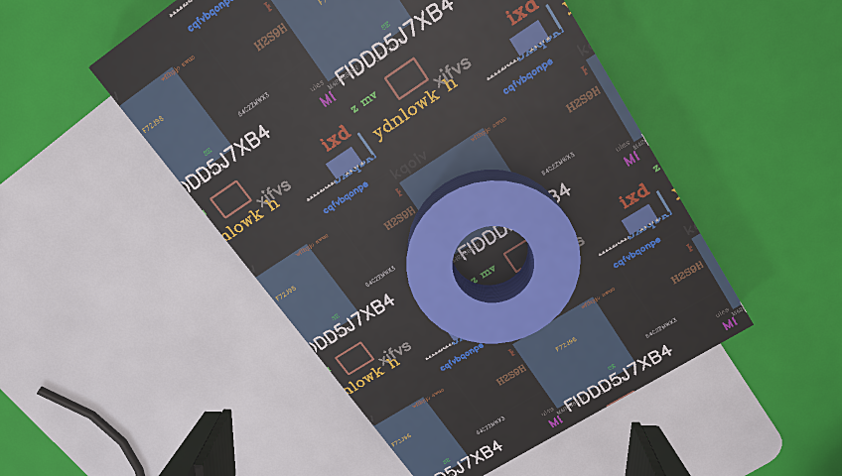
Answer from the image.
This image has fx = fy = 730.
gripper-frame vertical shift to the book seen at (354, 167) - up: 1.4 cm
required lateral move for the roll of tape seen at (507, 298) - right
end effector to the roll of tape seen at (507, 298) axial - 15.5 cm
